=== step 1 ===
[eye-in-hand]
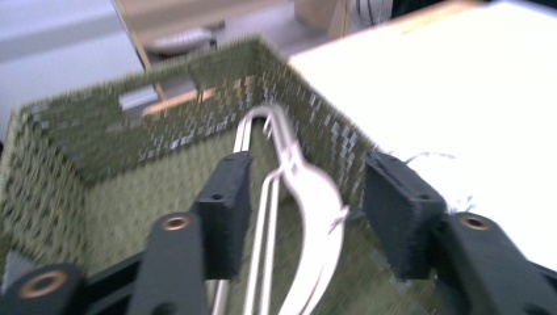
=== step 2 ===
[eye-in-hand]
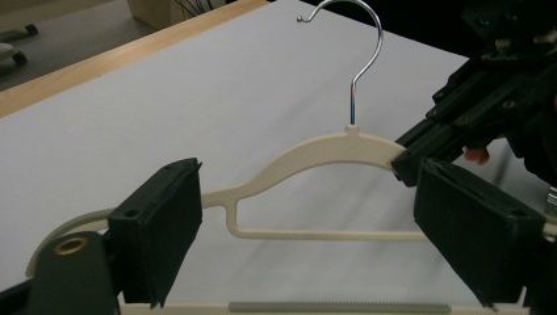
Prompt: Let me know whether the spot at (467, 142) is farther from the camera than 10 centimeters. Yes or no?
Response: yes

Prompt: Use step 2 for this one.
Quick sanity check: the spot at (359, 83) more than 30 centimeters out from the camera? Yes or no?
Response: yes

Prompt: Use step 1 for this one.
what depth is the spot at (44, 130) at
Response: 28.6 centimeters or so.

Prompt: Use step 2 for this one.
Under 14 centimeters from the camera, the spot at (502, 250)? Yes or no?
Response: yes

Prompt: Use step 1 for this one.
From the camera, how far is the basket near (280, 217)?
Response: Roughly 30.1 centimeters.

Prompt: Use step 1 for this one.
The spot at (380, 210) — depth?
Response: Looks like 8.8 centimeters.

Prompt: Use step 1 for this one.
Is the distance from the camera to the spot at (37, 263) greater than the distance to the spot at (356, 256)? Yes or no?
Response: no

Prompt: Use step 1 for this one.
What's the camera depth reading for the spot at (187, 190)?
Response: Estimated at 33.3 centimeters.

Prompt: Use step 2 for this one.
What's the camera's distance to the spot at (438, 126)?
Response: 18.1 centimeters.

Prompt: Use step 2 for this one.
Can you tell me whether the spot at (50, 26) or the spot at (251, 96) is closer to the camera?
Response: I'd say the spot at (251, 96).

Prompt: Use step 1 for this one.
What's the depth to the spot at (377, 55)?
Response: I'd say 51.0 centimeters.

